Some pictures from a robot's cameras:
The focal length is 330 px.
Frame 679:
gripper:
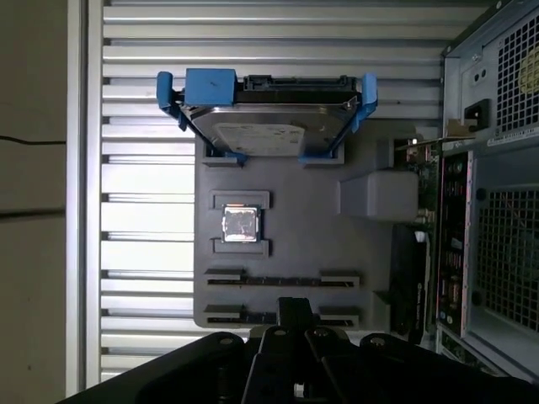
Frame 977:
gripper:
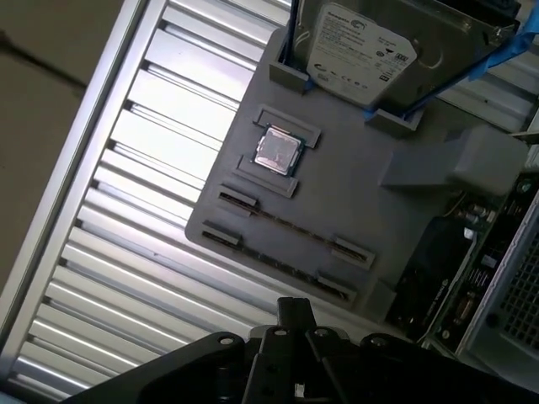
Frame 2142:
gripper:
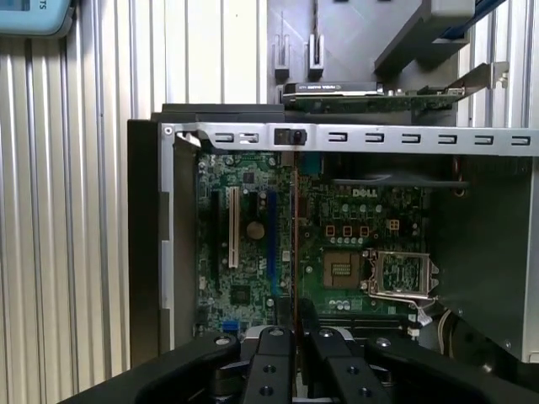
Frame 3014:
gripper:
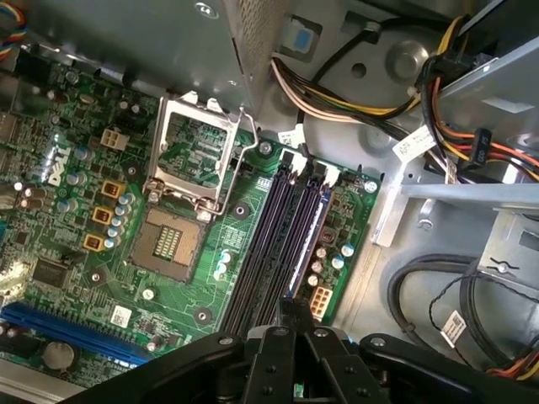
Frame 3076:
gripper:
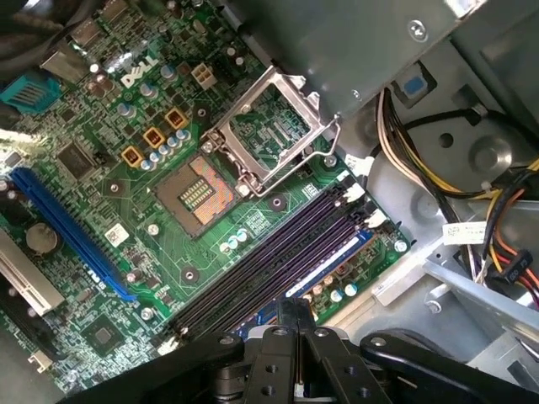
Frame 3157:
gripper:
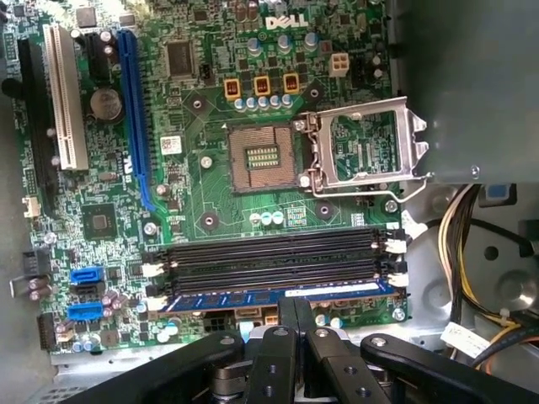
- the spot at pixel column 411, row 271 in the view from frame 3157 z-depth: 22.8 centimetres
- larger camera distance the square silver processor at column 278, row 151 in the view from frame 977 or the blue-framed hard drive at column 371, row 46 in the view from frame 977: the square silver processor
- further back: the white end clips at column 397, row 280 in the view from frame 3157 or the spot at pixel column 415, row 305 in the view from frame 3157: the spot at pixel column 415, row 305 in the view from frame 3157
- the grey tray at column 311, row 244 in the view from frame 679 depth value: 32.5 centimetres
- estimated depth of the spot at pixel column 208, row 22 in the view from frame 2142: 36.4 centimetres
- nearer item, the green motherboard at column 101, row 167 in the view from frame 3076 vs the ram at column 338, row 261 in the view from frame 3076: the ram
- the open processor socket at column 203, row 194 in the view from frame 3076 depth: 21.5 centimetres
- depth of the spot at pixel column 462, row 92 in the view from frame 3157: 15.1 centimetres
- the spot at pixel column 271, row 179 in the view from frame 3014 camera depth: 21.5 centimetres
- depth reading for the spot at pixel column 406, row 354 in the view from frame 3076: 10.0 centimetres
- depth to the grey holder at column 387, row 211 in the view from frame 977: 29.8 centimetres
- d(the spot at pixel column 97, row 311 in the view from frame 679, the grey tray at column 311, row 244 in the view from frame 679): 23.0 centimetres
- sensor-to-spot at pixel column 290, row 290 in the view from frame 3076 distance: 19.6 centimetres
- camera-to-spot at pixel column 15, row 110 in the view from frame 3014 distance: 20.0 centimetres
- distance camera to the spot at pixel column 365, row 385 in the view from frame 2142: 8.1 centimetres
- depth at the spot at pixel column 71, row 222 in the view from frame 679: 33.6 centimetres
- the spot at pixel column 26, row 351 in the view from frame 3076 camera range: 22.1 centimetres
